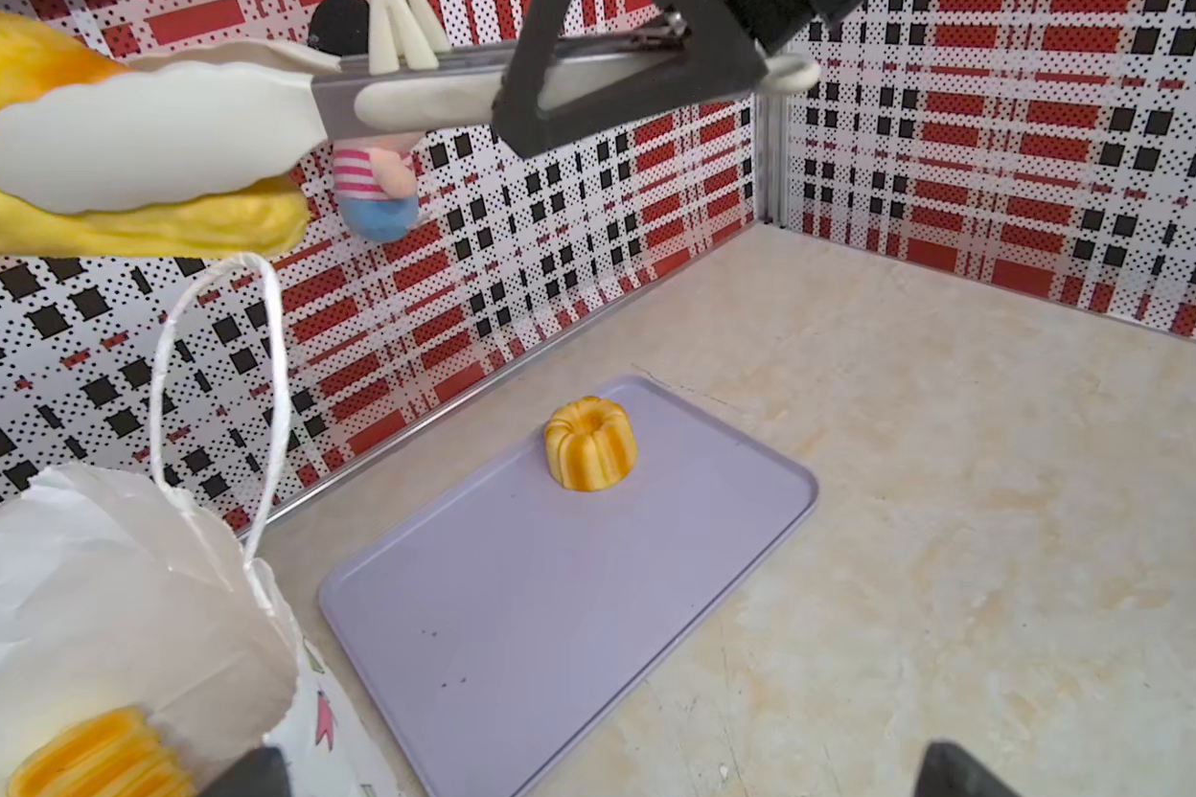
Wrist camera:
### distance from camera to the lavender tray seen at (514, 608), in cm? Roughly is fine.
52 centimeters or so.

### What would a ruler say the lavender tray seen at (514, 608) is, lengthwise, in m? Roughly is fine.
Around 0.38 meters long.

